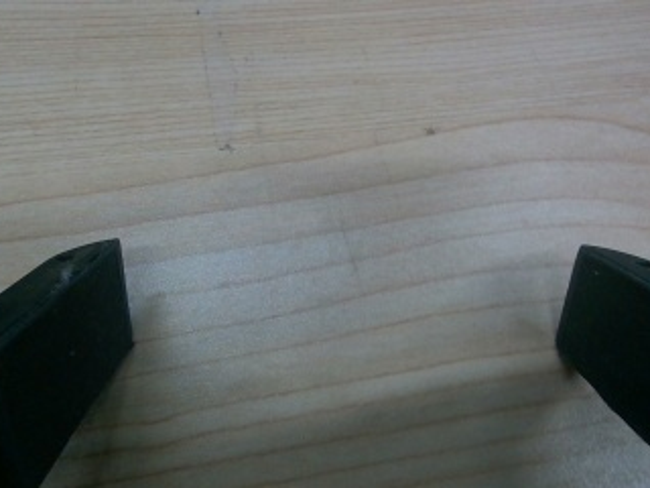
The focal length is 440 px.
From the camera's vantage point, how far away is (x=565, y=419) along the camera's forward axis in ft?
0.307

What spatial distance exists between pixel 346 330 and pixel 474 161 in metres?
0.058

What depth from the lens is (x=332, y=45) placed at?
0.442ft

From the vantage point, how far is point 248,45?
0.133 m

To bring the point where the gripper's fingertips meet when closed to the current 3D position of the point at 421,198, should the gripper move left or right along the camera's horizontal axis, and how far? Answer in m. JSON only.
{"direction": "right", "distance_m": 0.021}

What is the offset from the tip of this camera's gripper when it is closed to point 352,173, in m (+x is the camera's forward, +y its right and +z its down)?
(0.002, 0.003, -0.026)

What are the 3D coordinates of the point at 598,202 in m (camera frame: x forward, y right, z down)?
(0.116, 0.070, -0.011)

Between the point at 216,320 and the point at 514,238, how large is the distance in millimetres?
74

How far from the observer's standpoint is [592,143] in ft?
0.404

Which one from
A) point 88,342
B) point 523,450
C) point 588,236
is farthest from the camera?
point 588,236

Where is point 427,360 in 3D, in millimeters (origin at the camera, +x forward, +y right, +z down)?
(97, 22, 26)

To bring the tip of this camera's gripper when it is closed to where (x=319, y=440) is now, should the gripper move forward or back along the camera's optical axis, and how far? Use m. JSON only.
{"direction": "back", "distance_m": 0.025}

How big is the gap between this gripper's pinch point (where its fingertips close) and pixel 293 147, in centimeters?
3.6

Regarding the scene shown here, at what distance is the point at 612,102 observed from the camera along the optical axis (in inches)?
5.11

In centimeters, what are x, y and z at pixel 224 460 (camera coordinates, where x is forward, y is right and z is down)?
(8.7, -2.0, 4.3)

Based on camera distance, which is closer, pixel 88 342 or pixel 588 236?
pixel 88 342

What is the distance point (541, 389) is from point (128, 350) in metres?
0.089

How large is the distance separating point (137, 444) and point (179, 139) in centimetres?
7.6

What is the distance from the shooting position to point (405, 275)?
0.105 m

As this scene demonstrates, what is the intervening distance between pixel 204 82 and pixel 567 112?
104 millimetres

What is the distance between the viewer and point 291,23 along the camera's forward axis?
13.8cm

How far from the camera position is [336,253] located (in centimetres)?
10.6

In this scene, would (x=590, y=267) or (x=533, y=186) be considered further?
(x=533, y=186)

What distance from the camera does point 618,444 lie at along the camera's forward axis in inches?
3.61

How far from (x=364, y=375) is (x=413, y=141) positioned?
6.3cm

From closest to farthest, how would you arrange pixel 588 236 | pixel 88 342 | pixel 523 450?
1. pixel 88 342
2. pixel 523 450
3. pixel 588 236

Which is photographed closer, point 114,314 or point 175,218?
point 114,314
